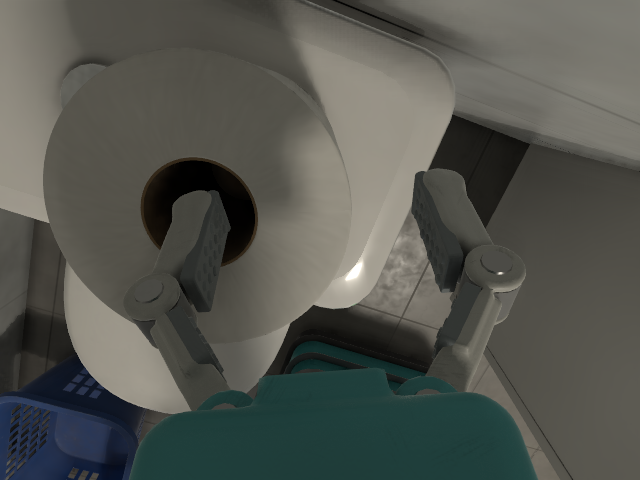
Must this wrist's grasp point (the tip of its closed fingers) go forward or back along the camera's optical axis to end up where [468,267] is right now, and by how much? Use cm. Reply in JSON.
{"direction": "back", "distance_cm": 3.0}

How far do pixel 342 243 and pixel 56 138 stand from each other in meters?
0.105

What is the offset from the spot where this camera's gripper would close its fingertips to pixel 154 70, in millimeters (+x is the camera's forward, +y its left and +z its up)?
(7, 52, 45)

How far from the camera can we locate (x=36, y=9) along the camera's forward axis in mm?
207

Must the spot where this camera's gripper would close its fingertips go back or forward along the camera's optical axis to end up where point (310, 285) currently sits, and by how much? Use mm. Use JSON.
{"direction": "forward", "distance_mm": 35}

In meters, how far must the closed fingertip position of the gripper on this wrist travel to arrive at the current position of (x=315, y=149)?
0.027

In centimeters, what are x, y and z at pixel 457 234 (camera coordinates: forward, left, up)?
(9.7, -3.4, 0.1)

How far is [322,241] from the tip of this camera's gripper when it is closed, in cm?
3.0

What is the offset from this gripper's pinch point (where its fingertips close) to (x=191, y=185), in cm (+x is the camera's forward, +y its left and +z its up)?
(7.8, 6.4, 1.8)

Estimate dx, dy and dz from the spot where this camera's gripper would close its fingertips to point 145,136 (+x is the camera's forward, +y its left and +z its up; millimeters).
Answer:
(15, 59, 26)

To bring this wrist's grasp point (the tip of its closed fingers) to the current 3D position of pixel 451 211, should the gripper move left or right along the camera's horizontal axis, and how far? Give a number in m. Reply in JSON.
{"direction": "right", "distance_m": 0.034}

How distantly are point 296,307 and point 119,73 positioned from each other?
0.335 feet

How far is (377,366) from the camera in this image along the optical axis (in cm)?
109.5

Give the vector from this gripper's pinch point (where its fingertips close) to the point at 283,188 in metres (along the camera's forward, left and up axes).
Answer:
(0.021, 0.012, 0.009)

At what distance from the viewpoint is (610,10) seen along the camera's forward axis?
4.83 inches

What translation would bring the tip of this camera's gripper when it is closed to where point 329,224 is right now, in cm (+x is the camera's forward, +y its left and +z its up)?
(2.6, -0.4, -0.3)

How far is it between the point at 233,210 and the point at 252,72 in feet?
0.340

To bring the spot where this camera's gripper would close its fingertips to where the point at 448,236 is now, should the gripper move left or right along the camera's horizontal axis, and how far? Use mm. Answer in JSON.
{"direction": "right", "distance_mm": 32}

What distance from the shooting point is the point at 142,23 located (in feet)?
0.687

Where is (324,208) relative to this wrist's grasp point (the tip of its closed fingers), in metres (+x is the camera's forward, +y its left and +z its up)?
(0.024, -0.002, 0.002)
